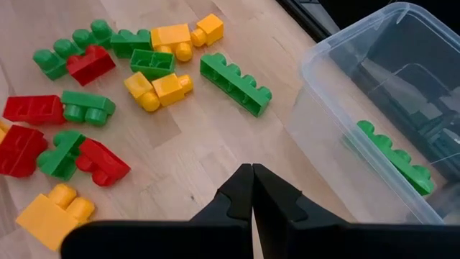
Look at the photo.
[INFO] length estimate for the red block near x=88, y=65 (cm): 6.4
